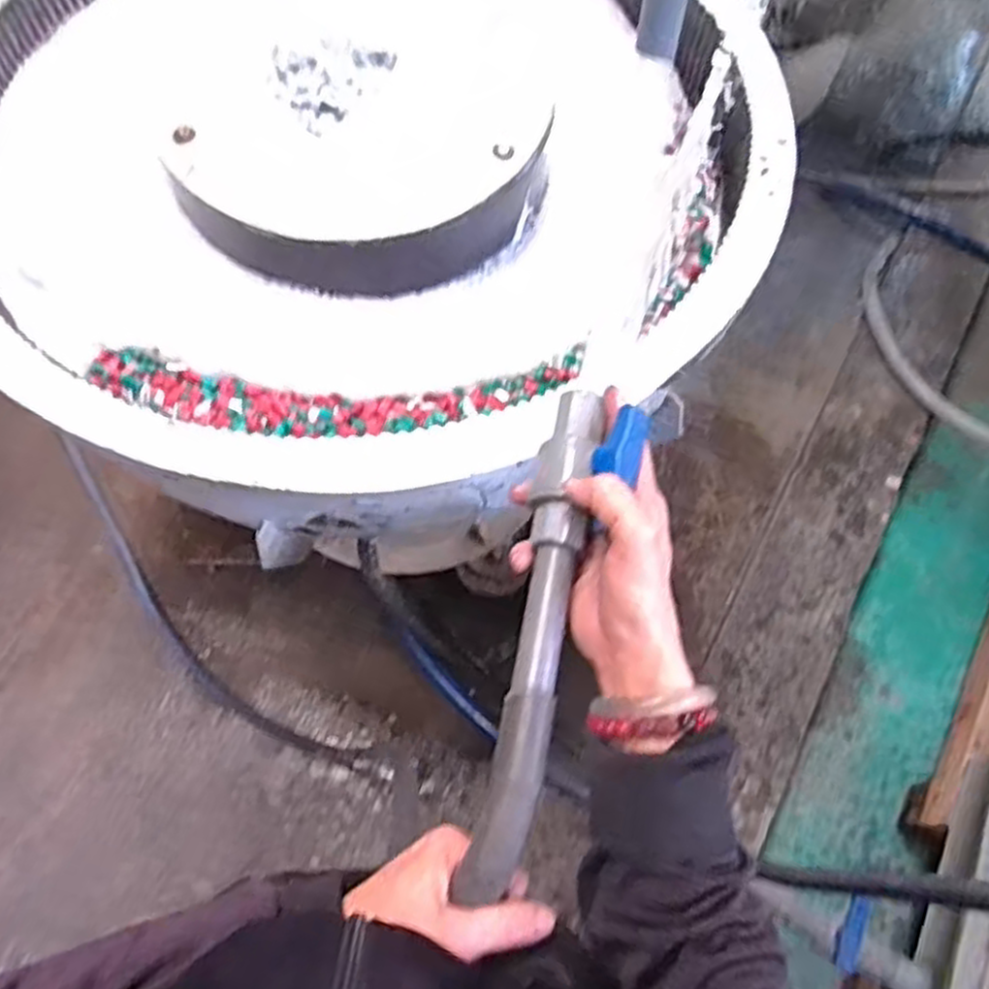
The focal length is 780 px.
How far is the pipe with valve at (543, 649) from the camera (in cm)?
40.1
